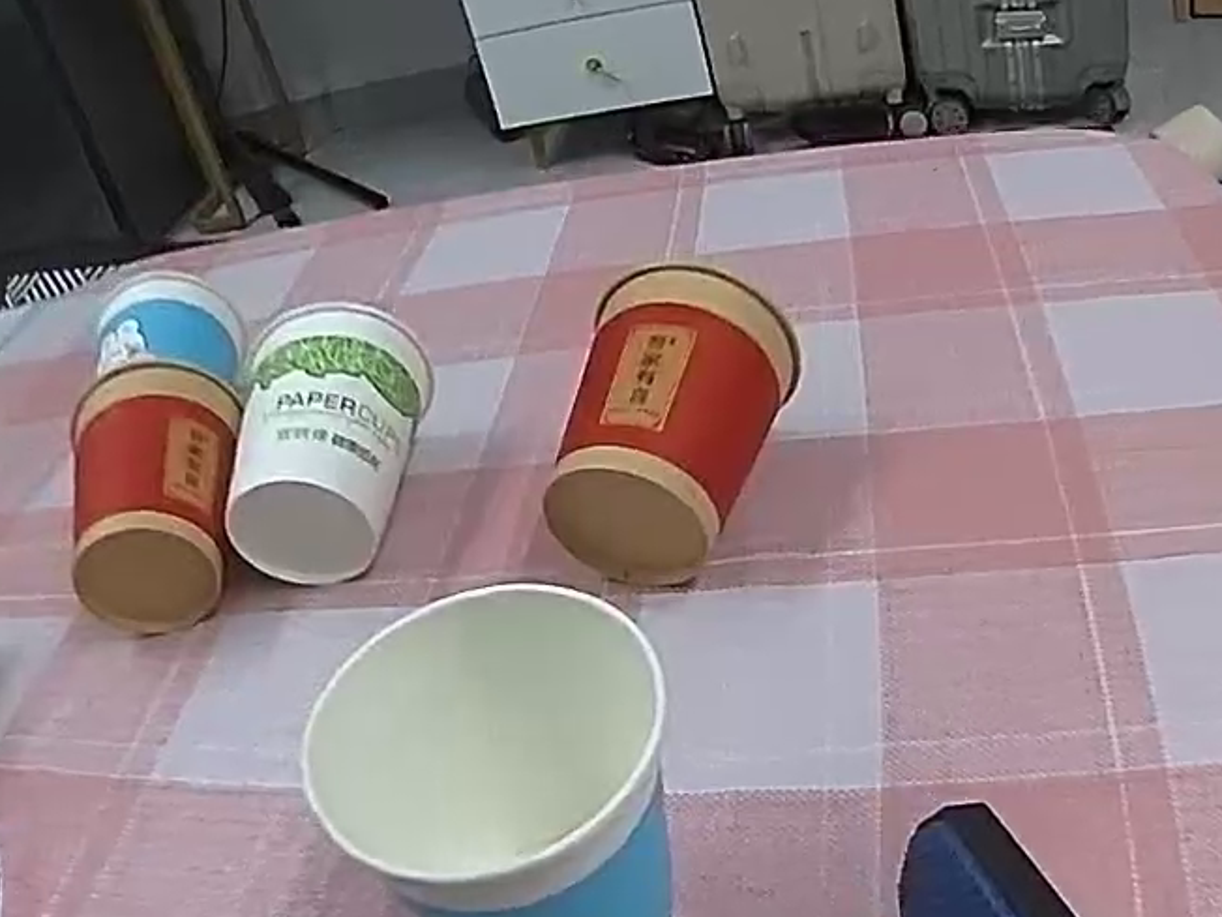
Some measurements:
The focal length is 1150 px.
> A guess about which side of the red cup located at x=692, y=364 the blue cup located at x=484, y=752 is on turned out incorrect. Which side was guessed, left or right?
right
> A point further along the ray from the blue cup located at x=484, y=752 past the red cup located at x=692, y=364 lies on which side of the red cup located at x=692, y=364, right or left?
right
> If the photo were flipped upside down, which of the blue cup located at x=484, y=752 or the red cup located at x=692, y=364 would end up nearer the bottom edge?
the red cup
